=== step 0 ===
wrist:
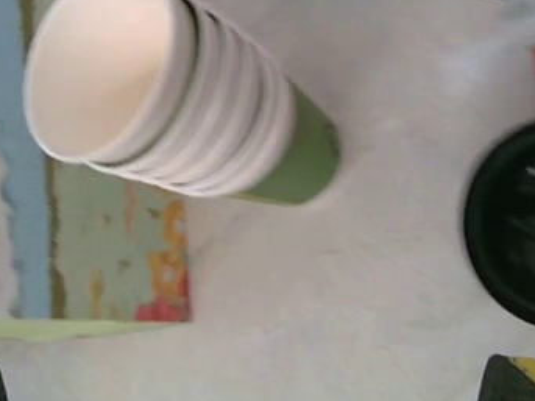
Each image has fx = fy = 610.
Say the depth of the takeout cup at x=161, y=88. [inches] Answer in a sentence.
The takeout cup at x=161, y=88 sits about 9.0 inches away.
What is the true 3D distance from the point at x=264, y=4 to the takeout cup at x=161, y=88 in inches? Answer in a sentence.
My estimate is 9.8 inches.
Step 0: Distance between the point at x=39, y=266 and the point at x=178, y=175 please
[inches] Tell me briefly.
About 4.4 inches, straight-line.
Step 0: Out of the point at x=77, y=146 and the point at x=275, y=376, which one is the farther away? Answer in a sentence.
The point at x=275, y=376, it's more distant.
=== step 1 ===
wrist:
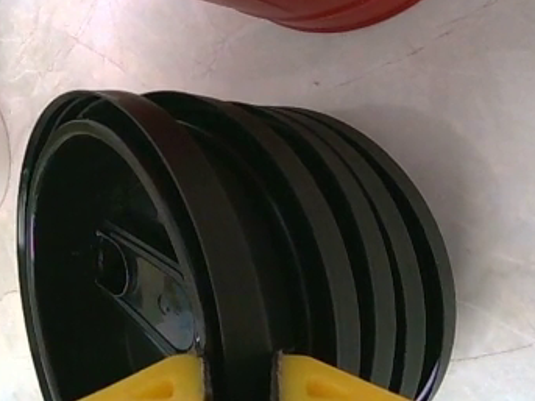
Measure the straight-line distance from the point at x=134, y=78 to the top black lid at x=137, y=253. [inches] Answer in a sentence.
My estimate is 3.5 inches.
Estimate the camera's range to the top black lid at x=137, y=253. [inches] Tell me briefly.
Looks like 5.3 inches.
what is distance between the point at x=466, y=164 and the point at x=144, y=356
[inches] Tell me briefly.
3.6 inches
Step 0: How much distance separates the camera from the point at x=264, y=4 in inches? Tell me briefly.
Maybe 17.7 inches.
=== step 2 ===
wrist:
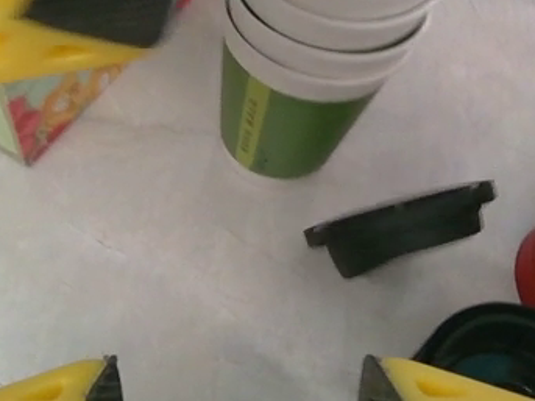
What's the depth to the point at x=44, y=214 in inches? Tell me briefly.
Depth: 12.3 inches.
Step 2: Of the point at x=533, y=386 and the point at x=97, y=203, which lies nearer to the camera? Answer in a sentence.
It's the point at x=533, y=386.
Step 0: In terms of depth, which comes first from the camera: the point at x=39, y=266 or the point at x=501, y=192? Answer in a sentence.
The point at x=501, y=192 is closer.
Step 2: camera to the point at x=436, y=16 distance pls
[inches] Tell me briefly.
Roughly 17.2 inches from the viewpoint.
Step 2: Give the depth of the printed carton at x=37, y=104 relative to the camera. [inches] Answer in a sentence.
I'd say 11.7 inches.
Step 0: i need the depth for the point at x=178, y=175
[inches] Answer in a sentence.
It's about 10.8 inches away.
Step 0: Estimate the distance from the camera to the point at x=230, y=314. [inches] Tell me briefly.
16.5 inches, roughly.
